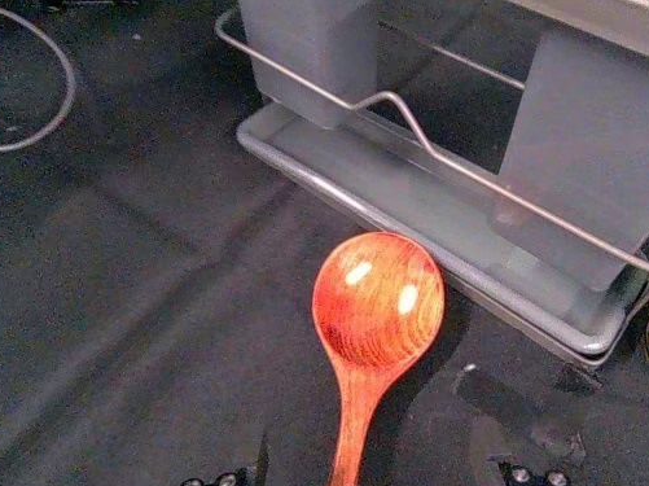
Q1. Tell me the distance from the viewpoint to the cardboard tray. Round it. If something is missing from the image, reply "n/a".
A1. n/a

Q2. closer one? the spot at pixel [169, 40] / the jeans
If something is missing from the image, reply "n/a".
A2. n/a

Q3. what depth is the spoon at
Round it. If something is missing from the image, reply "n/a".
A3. 24 cm.

